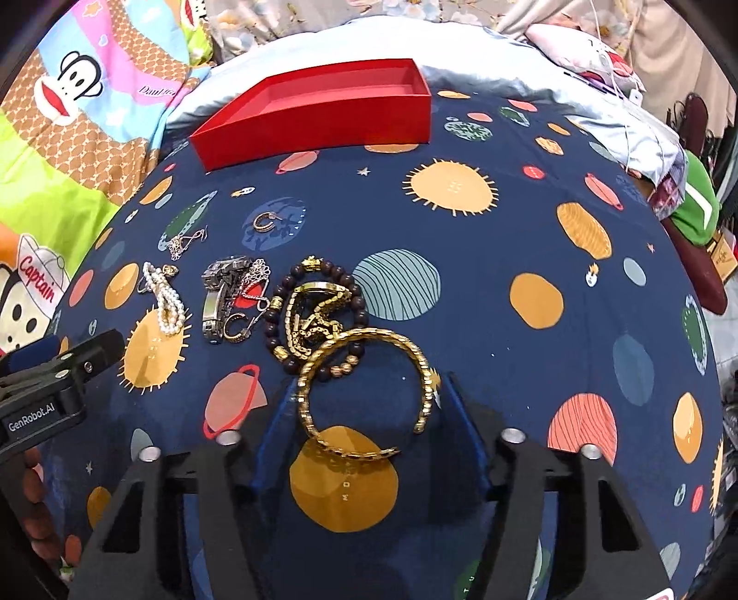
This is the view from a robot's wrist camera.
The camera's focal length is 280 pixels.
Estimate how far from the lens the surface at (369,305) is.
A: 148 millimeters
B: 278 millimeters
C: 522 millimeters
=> A: 148 millimeters
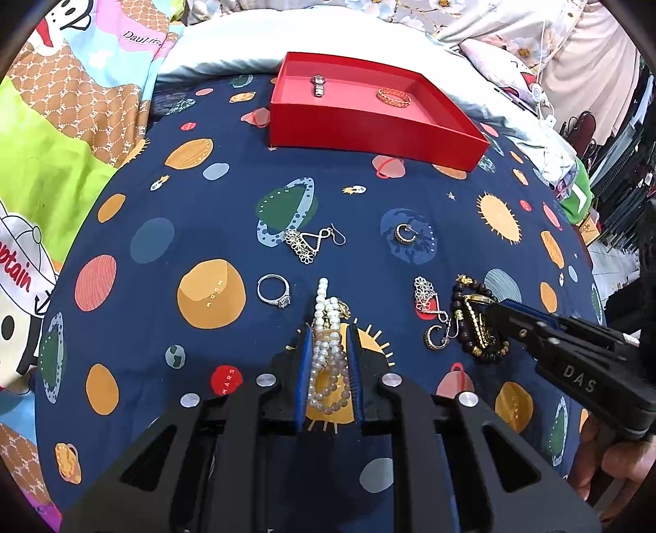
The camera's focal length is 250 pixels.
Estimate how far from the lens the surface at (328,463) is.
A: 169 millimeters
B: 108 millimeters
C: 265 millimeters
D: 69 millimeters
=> B: 108 millimeters
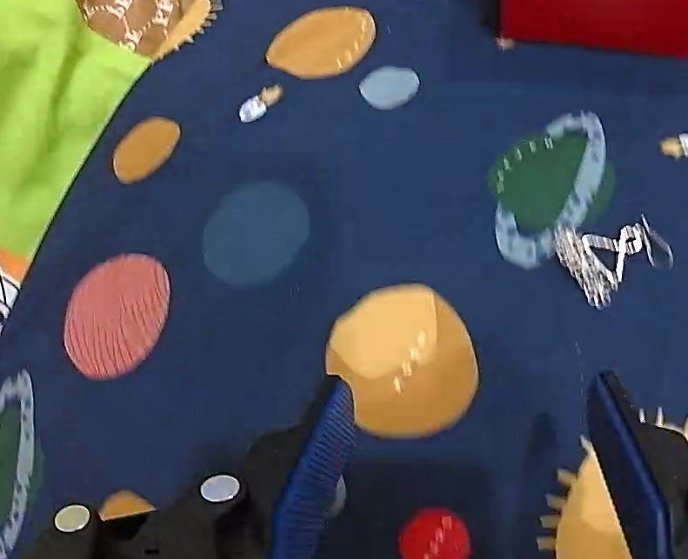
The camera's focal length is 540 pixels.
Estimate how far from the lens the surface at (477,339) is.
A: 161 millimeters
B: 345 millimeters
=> A: 161 millimeters
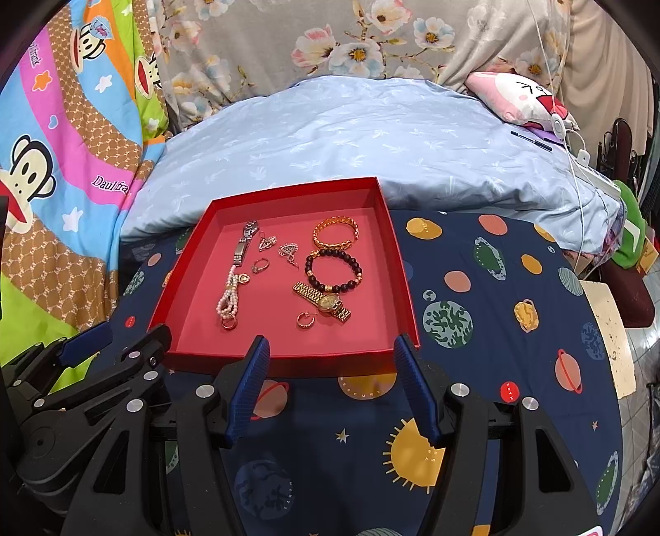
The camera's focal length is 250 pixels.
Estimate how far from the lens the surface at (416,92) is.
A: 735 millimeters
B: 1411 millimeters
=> A: 735 millimeters
